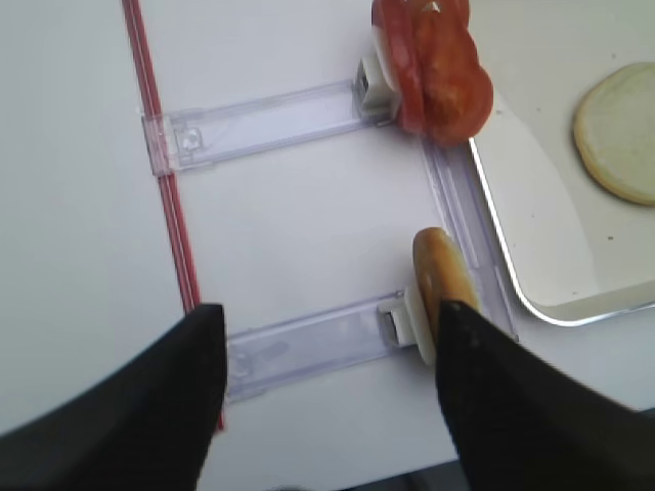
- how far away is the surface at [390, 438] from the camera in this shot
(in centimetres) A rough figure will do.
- Around 29 cm.
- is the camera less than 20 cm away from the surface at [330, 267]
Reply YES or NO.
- NO.
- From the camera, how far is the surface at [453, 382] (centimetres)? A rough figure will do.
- Around 11 cm.
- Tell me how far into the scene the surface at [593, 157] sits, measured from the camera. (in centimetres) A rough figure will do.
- Around 31 cm.
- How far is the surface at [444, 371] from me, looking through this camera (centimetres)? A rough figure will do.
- Around 11 cm.
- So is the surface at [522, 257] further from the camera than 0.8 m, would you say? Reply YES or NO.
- NO.
